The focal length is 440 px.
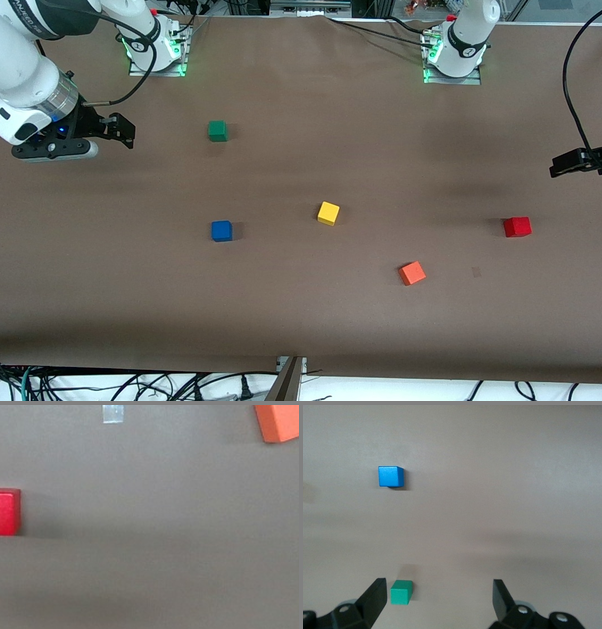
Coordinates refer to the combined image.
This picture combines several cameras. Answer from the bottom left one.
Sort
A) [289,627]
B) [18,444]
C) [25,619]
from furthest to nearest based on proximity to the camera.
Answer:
[289,627] → [25,619] → [18,444]

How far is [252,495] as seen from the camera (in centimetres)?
56.6

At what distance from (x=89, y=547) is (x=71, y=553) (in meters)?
0.02

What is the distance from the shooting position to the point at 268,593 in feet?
1.93

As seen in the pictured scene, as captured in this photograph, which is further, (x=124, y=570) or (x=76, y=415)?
(x=124, y=570)

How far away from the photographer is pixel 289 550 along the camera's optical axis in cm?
58.3

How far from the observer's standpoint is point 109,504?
1.786 ft

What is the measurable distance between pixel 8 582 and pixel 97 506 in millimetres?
149

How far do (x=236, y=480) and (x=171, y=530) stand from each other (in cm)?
9.9

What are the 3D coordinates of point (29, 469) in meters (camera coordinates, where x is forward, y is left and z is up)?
(0.524, 0.146, 0.058)

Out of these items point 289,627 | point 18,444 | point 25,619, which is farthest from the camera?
point 289,627

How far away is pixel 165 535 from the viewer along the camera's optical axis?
0.56 m

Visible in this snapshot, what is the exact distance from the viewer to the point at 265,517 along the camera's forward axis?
572 mm

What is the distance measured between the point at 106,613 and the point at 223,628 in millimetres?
155

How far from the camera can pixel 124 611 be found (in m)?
0.57

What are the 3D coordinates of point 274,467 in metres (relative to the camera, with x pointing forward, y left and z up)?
(0.564, -0.148, 0.059)

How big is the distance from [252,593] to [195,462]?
18.4 cm

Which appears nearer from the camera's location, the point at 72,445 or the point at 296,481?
the point at 72,445

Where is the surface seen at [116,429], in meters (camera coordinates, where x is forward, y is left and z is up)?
(0.531, 0.041, 0.103)

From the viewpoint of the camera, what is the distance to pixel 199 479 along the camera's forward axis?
55.4 cm

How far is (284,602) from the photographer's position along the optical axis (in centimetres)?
59.4

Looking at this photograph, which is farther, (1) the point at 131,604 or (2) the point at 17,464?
(1) the point at 131,604

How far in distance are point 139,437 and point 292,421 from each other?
0.17 meters
